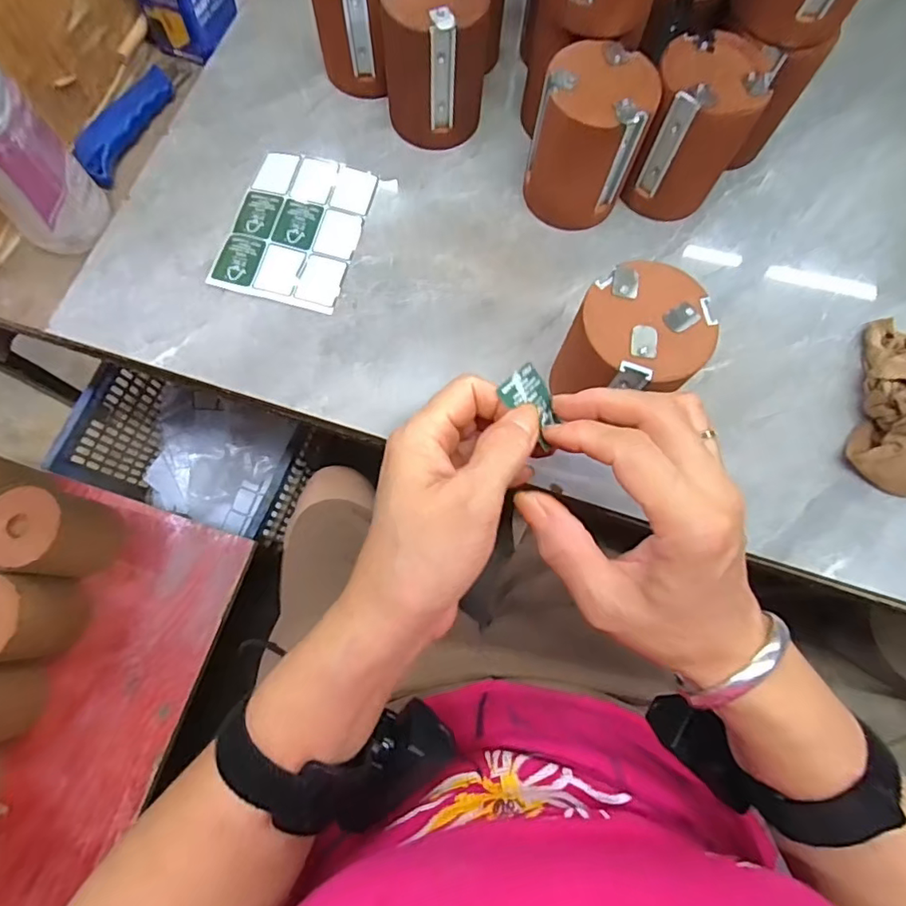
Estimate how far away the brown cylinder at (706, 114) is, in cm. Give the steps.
Endpoints: (727, 31), (676, 220)
Actual span ~ 15.1 cm
Span in the image = sqrt((727 - 676)**2 + (220 - 31)**2) = 196 px
Focal length ~ 530 px
Depth = focal length * actual span / span in the image = 530 * 15.1 / 196 = 40.8 cm
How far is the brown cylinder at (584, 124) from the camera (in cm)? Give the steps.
Endpoints: (621, 44), (543, 222)
Actual span ~ 14.8 cm
Span in the image = sqrt((621 - 543)**2 + (222 - 44)**2) = 194 px
Depth = focal length * actual span / span in the image = 530 * 14.8 / 194 = 40.4 cm
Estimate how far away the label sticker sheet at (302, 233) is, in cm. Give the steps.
Endpoints: (317, 157), (267, 299)
Actual span ~ 12.3 cm
Span in the image = sqrt((317 - 267)**2 + (299 - 157)**2) = 151 px
Depth = focal length * actual span / span in the image = 530 * 12.3 / 151 = 43.2 cm
